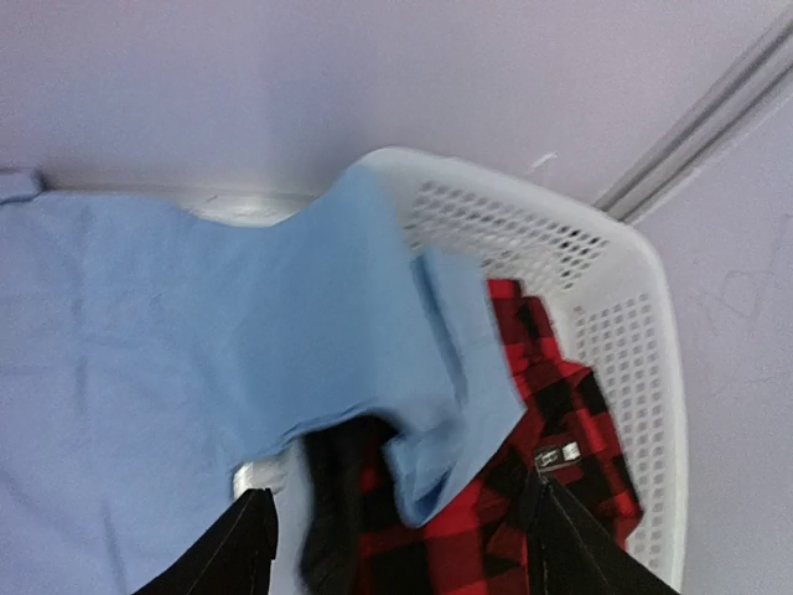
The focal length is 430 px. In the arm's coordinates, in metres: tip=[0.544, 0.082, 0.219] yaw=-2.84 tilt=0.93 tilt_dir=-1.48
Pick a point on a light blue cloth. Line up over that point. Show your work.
Light blue cloth: pixel (175, 343)
Spot straight below the gripper: (334, 500)
Offset right in the picture: about -0.106 m
Offset up in the picture: about 0.101 m
Picture right, in the arm's axes = (cos(yaw), sin(yaw)) = (cos(-2.84), sin(-2.84)) = (-0.955, -0.297)
Picture up, in the arm's axes = (-sin(yaw), cos(yaw)) = (0.297, -0.955)
Move = offset right * picture right + offset up * picture up = -0.106 * (-0.955, -0.297) + 0.101 * (0.297, -0.955) = (0.131, -0.065) m
Target = tip + move = (0.544, 0.082) + (0.131, -0.065) = (0.675, 0.017) m
Distance to move = sqrt(0.131^2 + (-0.065)^2) = 0.146 m
Lined up to begin with (within 0.02 m)? 0.146 >= 0.02, so no
